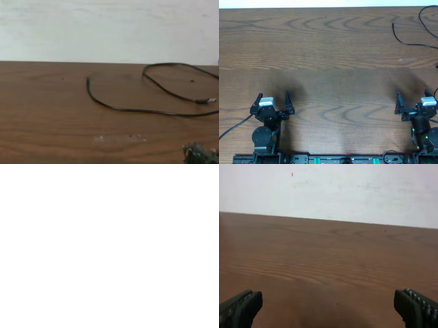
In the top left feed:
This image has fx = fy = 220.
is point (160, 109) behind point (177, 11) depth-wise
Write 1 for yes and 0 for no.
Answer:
0
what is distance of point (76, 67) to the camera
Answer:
23.2 inches
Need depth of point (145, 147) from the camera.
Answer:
13.7 inches
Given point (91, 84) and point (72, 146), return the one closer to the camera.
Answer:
point (72, 146)
